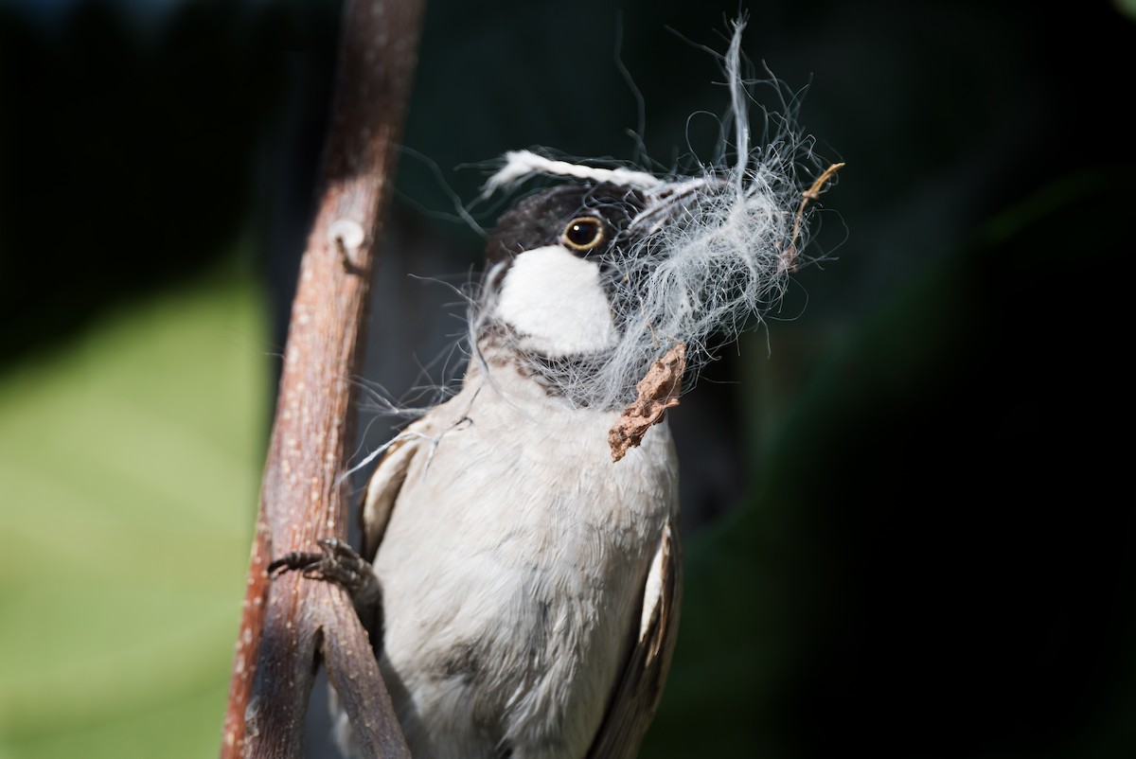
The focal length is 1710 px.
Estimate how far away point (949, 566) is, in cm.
43.8
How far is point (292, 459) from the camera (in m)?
0.325
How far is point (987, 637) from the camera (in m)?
0.439
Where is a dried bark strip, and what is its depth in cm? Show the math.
Position in the image: (648, 401)
Endpoints: (612, 459), (685, 344)
Size in pixels = √((685 - 612)² + (459 - 344)²) = 136 px
Actual size ≈ 2.4 cm
Distance = focal length · actual size / size in pixels = 1710 · 2.4 / 136 = 30.2 cm
